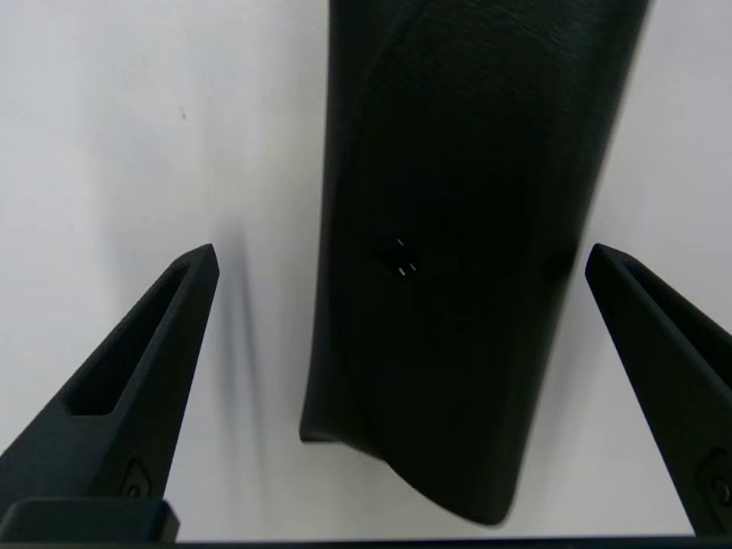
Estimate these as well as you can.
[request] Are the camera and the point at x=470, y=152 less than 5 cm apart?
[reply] Nope
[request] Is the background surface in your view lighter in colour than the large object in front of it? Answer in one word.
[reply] Yes
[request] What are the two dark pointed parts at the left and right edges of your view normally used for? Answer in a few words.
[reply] Gripping and holding objects
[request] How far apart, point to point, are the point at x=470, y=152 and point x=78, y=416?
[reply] 8.7 cm
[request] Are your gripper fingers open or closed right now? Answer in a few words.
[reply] Open
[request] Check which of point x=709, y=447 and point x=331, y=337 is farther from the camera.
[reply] My answer is point x=331, y=337.
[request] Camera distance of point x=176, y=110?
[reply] Roughly 13.4 cm from the viewpoint.
